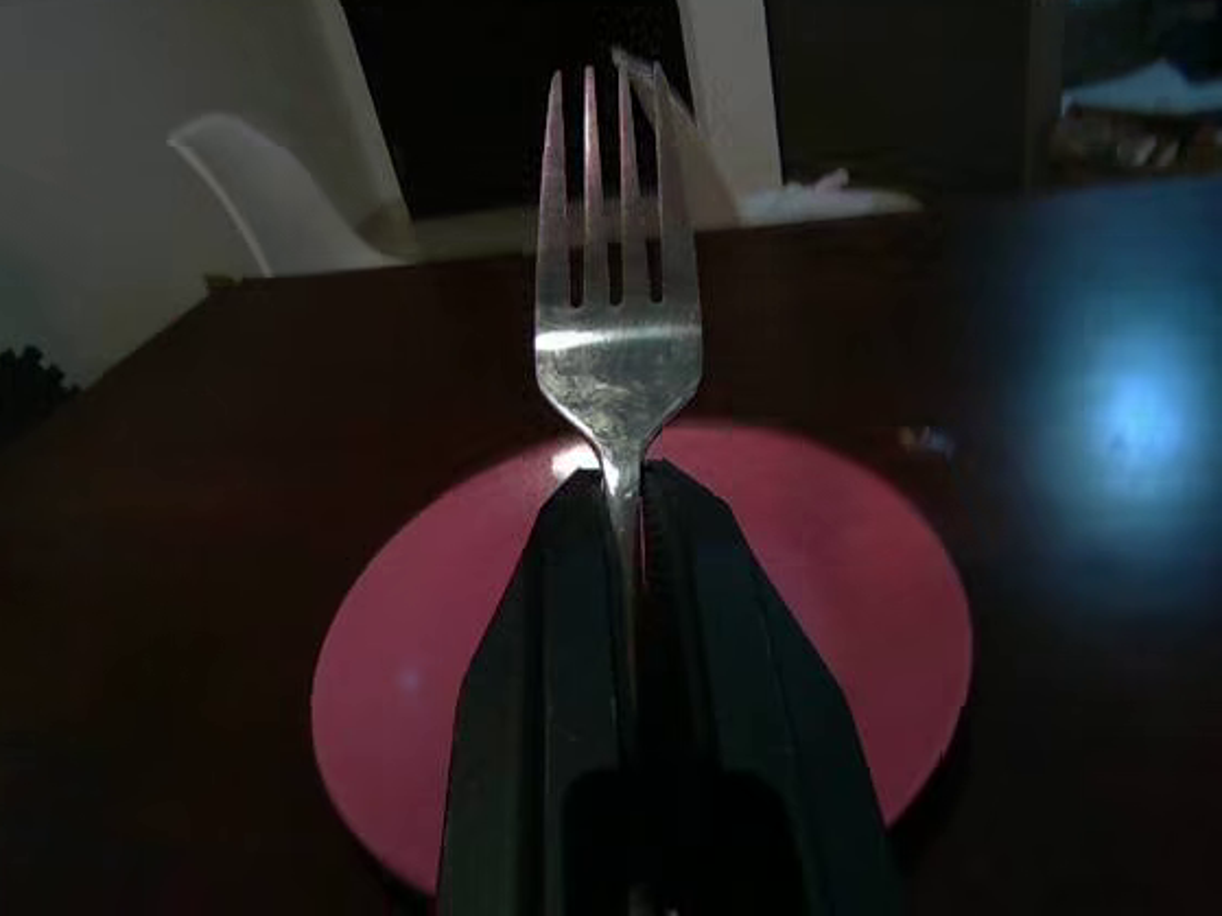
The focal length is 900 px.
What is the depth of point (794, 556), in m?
0.297
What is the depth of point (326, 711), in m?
0.272
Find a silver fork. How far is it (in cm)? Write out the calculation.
Location: (617, 363)
Endpoints: (536, 372), (700, 372)
Apparent size = 700 - 536 = 164 px
Actual size ≈ 2.2 cm
Depth = focal length * actual size / apparent size = 900 * 2.2 / 164 = 12.1 cm
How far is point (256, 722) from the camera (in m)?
0.299
